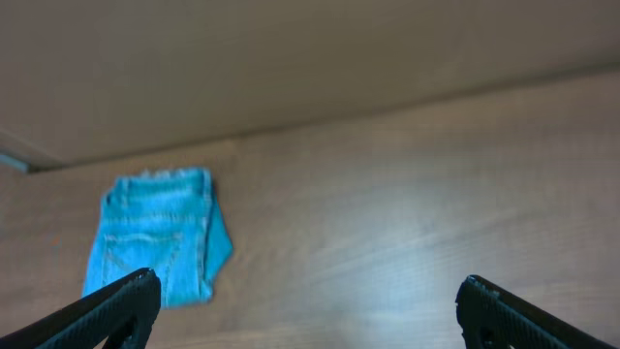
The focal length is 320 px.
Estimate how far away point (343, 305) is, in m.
0.50
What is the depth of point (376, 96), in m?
0.60
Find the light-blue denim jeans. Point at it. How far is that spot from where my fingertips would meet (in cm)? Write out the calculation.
Where the fingertips would meet: pixel (308, 286), depth ≈ 9.5 cm
Light-blue denim jeans: pixel (162, 234), depth ≈ 53.3 cm
Forward = object depth - fingertip depth = 53.3 - 9.5 = 43.8 cm
Right of the fingertips ≈ -25.2 cm
Down from the fingertips ≈ 6.6 cm
Total distance = √(forward² + right² + down²) = √(43.8² + (-25.2)² + 6.6²) = 51.0 cm
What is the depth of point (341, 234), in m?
0.55
